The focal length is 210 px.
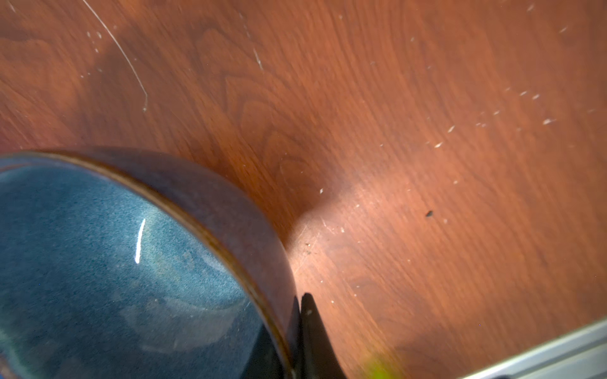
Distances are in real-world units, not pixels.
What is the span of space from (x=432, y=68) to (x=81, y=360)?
230 millimetres

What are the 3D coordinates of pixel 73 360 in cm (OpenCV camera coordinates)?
(-11.2, 8.5, 10.9)

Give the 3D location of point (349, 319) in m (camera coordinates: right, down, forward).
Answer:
(0.042, 0.090, 0.152)

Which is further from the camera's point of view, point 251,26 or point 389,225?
point 389,225

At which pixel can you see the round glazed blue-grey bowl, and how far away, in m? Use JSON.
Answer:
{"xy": [98, 262], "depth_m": 0.121}

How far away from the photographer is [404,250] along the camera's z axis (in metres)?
0.14

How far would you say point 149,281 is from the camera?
13.5cm

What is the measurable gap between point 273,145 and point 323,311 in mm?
115

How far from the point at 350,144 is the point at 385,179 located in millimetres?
29

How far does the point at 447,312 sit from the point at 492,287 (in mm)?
32

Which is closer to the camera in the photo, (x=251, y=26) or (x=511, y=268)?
(x=251, y=26)

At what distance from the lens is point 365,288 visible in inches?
5.70

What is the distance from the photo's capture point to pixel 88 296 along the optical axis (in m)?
0.12

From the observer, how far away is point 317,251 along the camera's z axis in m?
0.14

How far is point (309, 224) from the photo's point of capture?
0.444 feet

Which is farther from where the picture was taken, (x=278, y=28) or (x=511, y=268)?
(x=511, y=268)

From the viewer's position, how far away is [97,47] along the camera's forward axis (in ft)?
0.38

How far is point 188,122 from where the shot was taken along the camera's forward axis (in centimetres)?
12.4
